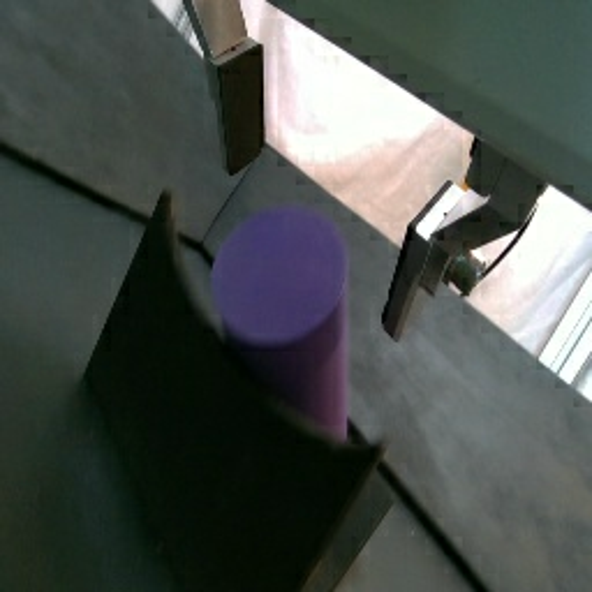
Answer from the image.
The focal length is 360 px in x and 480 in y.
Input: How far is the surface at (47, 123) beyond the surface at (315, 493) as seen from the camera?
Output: By about 20.6cm.
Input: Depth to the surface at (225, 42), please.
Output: 13.6cm.
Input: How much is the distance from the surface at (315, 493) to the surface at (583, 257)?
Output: About 49.9cm apart.
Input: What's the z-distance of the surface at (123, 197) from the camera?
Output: 36.8cm or so.
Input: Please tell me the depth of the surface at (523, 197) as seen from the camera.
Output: It's 8.4cm away.
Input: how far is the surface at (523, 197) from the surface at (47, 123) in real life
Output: Approximately 35.9cm.
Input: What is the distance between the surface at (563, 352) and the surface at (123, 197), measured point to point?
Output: I get 50.7cm.
